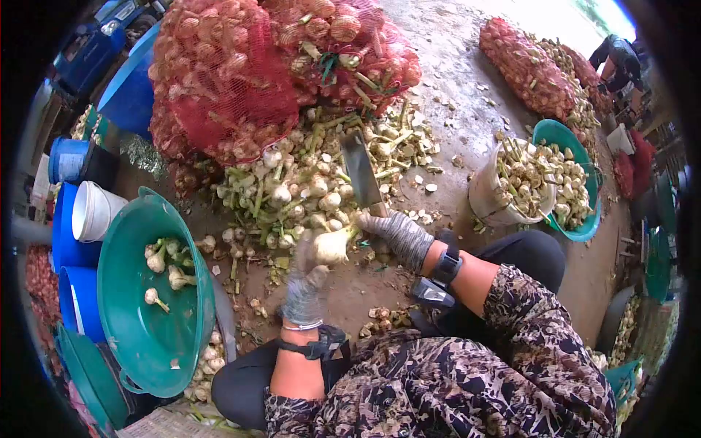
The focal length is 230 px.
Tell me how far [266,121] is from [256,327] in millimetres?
684

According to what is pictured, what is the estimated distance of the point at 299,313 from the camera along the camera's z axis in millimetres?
316

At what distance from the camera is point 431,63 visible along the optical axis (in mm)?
862

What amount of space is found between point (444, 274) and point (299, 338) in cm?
24.6

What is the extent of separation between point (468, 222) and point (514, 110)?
27.25 inches

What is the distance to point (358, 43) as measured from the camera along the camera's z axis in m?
0.380

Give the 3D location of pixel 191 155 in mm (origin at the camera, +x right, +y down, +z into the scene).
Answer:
(-485, -206, 529)

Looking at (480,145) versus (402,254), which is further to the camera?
(480,145)

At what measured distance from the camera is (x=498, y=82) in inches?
31.96

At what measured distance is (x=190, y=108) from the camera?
0.405 metres

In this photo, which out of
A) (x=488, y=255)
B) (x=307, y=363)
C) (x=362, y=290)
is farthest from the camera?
(x=362, y=290)

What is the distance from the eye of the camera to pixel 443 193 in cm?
75.1

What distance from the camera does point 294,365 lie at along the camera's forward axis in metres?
0.306

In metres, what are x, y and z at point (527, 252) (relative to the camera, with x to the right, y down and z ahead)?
(0.327, 0.055, 0.321)

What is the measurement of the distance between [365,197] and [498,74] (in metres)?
1.157

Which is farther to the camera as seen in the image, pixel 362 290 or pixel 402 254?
pixel 362 290

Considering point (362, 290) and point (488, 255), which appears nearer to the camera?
point (488, 255)

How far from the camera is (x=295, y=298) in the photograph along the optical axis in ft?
1.049

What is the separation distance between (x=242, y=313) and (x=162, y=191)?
77.9cm

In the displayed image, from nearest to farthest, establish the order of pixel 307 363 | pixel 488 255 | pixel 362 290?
pixel 307 363 < pixel 488 255 < pixel 362 290

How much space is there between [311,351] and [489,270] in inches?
11.98

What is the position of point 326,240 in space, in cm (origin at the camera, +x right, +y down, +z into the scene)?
(-3.8, 2.6, 33.4)

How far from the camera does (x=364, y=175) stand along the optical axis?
14.54 inches
